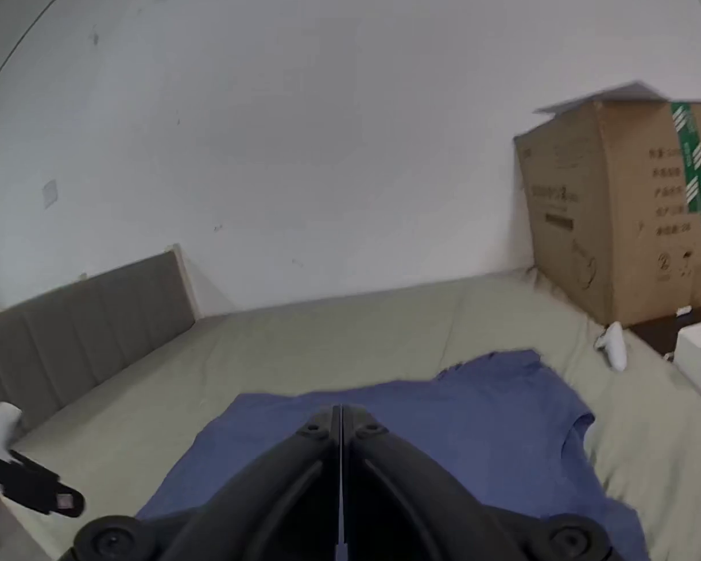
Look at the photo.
Input: How far is it from point (530, 467) over to point (464, 53), in mm? A rough figure will do. Reply in plain English.
Output: Somewhere around 1275mm.
Input: How far is it from point (496, 387) over to point (318, 52), in mm? A rough figure will do. Reply in plain English.
Output: Somewhere around 1276mm.
Input: How far is it from point (545, 335) over to point (468, 129), in mm? A rough figure will do. Reply in plain English.
Output: Somewhere around 797mm.
Input: Check whether the distance from the camera to point (468, 129) is below 700mm.
Output: No.
